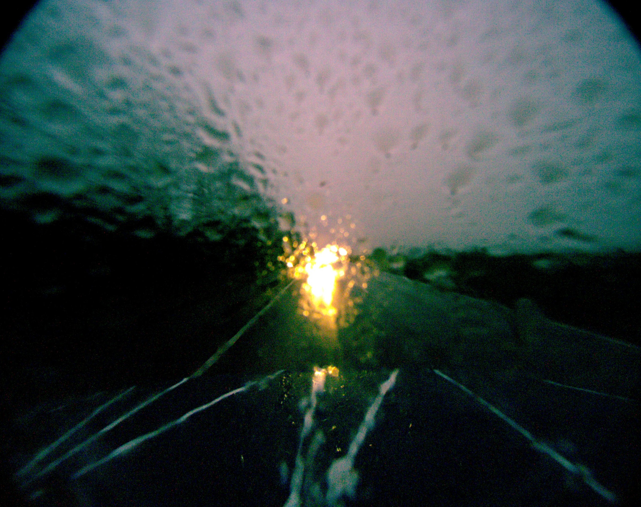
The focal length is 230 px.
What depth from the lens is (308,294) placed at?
30.3 feet

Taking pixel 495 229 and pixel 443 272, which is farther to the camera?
pixel 443 272

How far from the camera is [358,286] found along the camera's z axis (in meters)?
11.0

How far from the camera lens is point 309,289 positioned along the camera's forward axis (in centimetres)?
1039

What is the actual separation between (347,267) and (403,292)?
15.9m

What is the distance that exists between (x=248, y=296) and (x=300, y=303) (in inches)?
142

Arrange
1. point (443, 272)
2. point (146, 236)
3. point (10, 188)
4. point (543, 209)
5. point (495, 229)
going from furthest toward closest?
point (443, 272), point (146, 236), point (10, 188), point (495, 229), point (543, 209)

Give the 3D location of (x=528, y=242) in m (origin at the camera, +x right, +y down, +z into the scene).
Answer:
(1.99, -0.12, 2.17)

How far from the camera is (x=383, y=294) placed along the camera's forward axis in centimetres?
903

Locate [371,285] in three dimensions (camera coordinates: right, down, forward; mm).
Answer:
(2504, 1489, 11429)

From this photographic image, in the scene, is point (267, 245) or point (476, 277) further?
point (267, 245)

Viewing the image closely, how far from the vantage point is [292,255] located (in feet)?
184

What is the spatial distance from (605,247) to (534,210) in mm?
488

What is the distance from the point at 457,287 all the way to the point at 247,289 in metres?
11.3

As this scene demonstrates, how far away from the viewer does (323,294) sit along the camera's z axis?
9.34 metres

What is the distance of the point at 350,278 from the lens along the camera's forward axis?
14.8 m

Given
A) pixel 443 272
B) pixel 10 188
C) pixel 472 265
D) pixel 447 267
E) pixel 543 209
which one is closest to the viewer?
pixel 543 209

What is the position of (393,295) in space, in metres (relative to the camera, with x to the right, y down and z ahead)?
(2.78, 1.54, 8.74)

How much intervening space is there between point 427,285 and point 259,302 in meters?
8.70

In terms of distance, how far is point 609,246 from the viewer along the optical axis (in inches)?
64.6

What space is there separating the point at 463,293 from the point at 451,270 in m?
24.8

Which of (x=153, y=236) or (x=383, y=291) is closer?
(x=383, y=291)

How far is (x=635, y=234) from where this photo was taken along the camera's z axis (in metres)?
1.53
